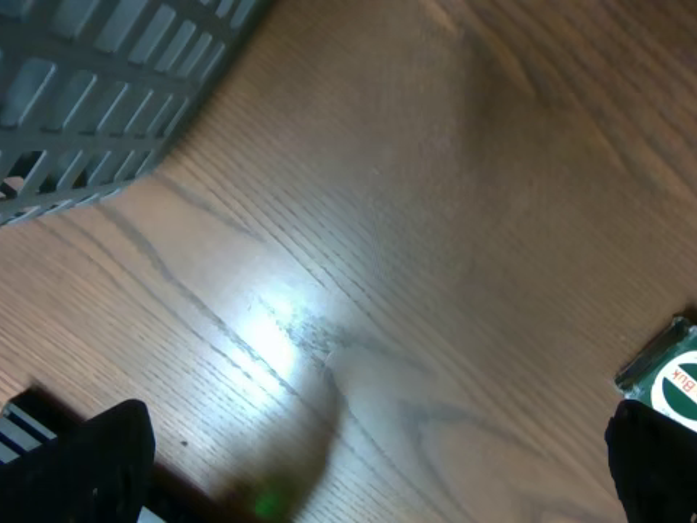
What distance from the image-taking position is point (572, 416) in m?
0.318

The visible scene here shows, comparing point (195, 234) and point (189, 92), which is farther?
point (195, 234)

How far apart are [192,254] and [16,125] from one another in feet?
0.575

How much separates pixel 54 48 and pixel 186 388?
0.847ft

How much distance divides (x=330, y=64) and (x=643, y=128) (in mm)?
201

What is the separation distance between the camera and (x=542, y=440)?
1.065 ft

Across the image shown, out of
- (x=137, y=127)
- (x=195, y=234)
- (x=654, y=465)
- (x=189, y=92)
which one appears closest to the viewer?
(x=654, y=465)

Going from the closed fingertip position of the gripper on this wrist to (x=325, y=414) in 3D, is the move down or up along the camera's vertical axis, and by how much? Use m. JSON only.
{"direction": "down", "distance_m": 0.077}

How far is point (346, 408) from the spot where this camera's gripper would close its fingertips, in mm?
256

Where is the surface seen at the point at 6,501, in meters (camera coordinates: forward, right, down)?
(0.067, -0.047, 0.033)

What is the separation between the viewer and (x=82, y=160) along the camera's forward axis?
0.222 metres

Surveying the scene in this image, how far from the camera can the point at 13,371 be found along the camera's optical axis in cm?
37.3

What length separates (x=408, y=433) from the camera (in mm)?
337

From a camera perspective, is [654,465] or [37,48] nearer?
[654,465]

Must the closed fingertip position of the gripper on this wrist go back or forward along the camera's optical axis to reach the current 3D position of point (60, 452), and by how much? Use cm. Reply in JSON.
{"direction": "back", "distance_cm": 1.8}

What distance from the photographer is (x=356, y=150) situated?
1.012ft

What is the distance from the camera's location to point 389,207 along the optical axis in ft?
1.022

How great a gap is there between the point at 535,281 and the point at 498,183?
69mm

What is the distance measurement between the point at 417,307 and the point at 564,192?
0.121 meters

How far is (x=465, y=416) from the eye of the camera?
0.329 metres

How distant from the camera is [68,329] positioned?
0.360 meters

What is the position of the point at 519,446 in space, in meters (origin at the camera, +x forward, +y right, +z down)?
(0.328, 0.122, 0.132)

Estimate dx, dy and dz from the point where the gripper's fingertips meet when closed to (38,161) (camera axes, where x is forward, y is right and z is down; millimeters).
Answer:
(98, -128, -74)

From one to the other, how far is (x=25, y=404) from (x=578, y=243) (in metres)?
0.415

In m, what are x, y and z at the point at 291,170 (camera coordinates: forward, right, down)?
(0.317, -0.038, -0.060)

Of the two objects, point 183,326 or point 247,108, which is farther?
point 183,326

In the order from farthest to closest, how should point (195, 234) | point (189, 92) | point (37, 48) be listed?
point (195, 234) > point (189, 92) > point (37, 48)
